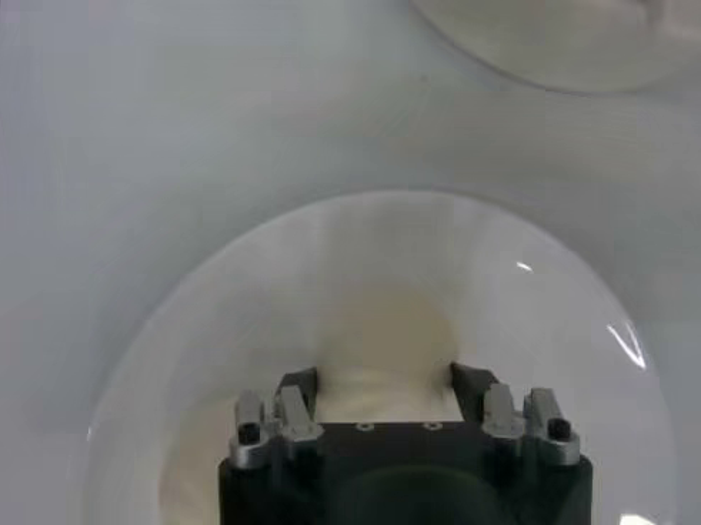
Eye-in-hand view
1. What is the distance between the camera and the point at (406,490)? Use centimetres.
approximately 12.9 cm
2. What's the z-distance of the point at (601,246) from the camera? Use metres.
approximately 0.284 m
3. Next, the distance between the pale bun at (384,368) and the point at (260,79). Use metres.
approximately 0.169 m
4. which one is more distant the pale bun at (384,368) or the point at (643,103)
the point at (643,103)
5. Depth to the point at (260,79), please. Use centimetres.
approximately 25.6 cm
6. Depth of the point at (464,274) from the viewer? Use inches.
approximately 10.1 in
